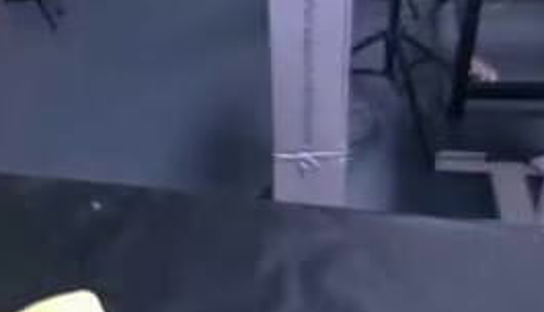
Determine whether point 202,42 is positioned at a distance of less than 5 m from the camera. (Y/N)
Y
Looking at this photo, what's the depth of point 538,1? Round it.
about 3.0 m
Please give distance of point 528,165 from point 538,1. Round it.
about 1.3 m
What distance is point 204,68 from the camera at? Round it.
about 2.7 m
